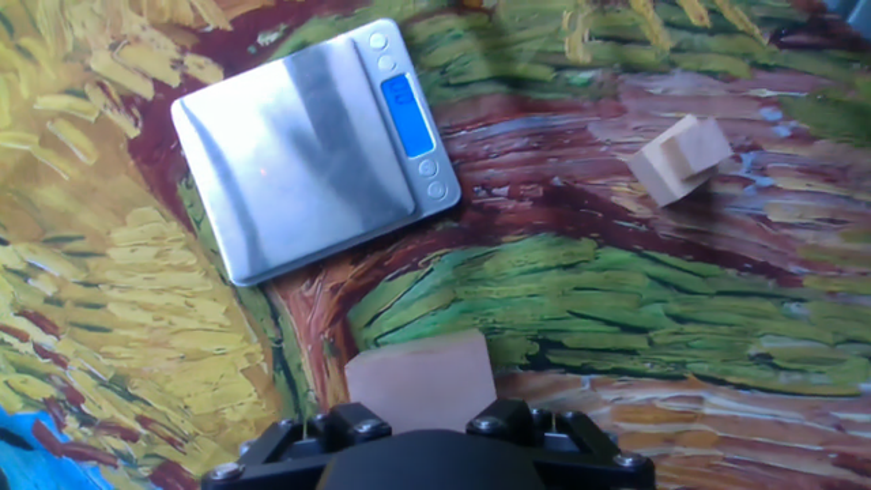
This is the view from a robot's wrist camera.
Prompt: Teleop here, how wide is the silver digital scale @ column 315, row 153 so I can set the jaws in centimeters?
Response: 12.4

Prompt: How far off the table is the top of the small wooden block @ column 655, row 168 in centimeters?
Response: 3.5

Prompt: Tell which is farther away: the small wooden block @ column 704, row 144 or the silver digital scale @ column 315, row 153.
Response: silver digital scale

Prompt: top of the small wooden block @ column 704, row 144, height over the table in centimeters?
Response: 4.8

